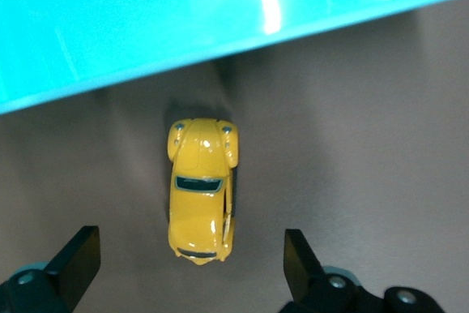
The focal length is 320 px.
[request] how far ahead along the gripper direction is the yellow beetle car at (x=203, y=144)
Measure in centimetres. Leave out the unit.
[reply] 4.6
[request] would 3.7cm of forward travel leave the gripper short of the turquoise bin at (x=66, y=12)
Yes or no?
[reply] yes
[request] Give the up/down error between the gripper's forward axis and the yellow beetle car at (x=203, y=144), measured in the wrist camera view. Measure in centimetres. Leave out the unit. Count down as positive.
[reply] -4.7
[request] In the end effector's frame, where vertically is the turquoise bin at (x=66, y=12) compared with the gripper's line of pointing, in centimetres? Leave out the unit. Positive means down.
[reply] -13.7
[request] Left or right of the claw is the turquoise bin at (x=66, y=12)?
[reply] left
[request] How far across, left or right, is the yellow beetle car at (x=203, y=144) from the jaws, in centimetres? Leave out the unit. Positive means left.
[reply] -0.5
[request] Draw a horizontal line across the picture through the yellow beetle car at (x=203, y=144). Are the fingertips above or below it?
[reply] below
